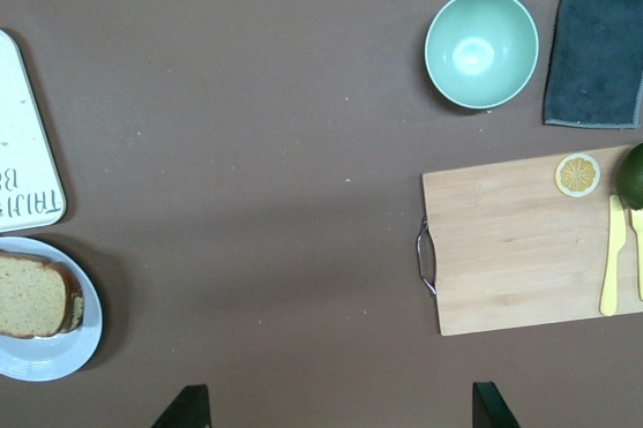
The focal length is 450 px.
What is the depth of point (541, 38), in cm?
56.6
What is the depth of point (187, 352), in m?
0.671
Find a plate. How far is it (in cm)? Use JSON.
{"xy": [37, 359], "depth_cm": 65.8}
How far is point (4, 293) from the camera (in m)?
0.582
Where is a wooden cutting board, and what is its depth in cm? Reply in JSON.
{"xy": [520, 246], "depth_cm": 61.3}
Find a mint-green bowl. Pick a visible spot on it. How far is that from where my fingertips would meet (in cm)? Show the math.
Where the fingertips would meet: pixel (342, 390), depth: about 16.4 cm
Mint-green bowl: pixel (480, 38), depth: about 55.8 cm
Ahead = object depth - fingertip depth = 55.8 - 16.4 = 39.4 cm
Right of the fingertips: about 14.7 cm
Down from the fingertips: about -29.8 cm
Total distance = sqrt(ahead^2 + right^2 + down^2) = sqrt(39.4^2 + 14.7^2 + (-29.8)^2) = 51.5 cm
